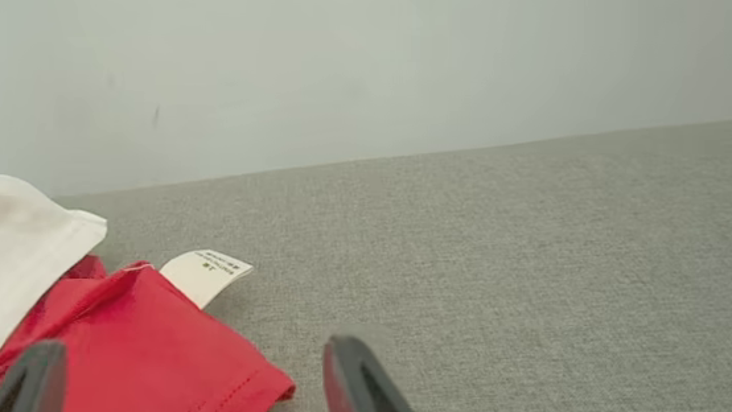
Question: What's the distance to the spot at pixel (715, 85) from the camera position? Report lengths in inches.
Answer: 25.3 inches

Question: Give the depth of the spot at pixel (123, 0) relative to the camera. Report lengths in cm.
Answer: 54.5 centimetres

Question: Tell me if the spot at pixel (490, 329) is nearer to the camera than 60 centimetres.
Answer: yes

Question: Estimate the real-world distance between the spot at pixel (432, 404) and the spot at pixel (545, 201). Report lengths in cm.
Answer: 17.4 centimetres

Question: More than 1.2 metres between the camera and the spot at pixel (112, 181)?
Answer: no

